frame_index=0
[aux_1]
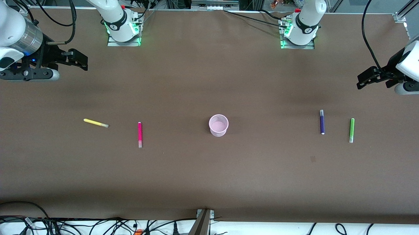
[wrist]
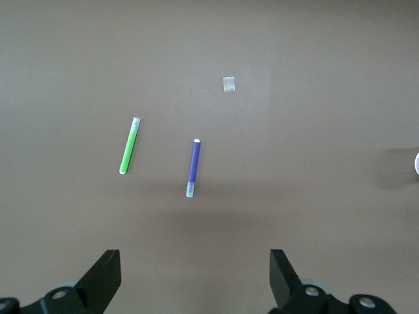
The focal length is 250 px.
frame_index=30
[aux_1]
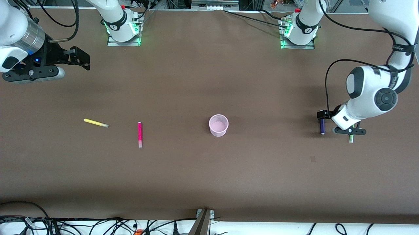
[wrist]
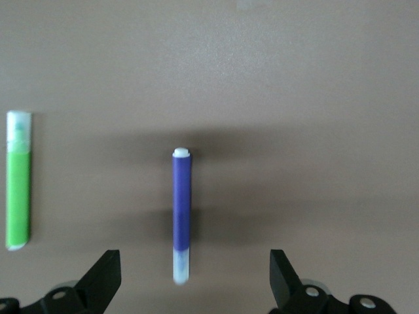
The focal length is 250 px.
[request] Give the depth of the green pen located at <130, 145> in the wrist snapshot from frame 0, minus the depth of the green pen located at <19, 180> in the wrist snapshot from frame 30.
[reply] 13.3 inches
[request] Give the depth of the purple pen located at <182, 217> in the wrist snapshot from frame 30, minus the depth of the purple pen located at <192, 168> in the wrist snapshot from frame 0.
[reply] -13.3 inches
